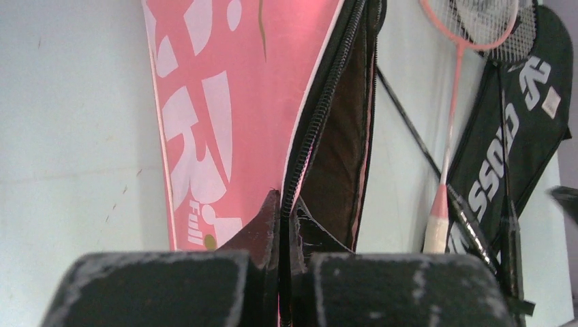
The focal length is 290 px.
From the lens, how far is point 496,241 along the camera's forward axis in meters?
0.461

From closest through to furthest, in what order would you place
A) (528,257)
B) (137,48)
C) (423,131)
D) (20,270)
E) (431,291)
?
(431,291) → (20,270) → (137,48) → (423,131) → (528,257)

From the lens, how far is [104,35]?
0.253m

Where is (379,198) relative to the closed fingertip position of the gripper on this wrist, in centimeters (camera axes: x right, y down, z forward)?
(11.6, 2.6, 22.4)

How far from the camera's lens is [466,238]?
43.0cm

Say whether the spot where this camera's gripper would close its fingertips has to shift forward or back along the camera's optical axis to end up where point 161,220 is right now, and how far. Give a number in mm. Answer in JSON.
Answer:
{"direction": "forward", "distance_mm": 114}

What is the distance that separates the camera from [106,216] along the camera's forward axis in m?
0.245

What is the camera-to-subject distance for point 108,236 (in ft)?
0.801

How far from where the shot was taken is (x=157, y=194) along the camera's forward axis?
26.3 centimetres

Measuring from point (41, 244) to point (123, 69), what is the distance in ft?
0.511

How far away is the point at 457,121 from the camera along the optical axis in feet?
1.473

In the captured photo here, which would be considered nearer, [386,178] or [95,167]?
[95,167]

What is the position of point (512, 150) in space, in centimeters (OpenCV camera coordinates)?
(38.1, -2.3, 49.9)

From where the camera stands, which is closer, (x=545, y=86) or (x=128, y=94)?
(x=128, y=94)

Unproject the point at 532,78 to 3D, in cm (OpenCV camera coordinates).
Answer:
(44.8, -16.0, 53.8)

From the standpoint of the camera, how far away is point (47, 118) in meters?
0.232

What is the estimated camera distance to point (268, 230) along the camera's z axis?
0.094 m

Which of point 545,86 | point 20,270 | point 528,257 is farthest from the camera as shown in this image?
point 545,86

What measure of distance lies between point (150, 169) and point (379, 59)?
1.015ft

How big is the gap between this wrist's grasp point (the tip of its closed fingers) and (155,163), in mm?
167

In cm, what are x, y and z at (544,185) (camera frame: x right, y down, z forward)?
(47.3, 4.0, 54.2)

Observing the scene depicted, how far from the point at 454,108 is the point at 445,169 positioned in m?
0.108

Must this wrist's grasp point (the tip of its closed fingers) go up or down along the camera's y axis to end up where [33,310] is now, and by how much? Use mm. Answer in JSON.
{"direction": "down", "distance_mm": 93}

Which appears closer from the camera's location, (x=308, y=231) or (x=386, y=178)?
(x=308, y=231)

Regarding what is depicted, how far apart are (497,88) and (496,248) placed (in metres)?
0.263

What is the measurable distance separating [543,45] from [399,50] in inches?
14.10

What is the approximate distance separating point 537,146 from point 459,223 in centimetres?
25.3
